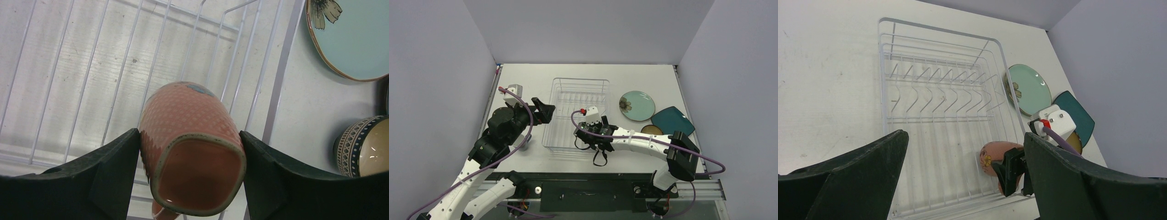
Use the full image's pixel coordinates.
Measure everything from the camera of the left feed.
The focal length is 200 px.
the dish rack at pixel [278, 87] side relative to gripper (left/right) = Right
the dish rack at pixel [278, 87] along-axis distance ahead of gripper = 26 mm
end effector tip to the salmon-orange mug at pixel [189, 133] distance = 46 mm
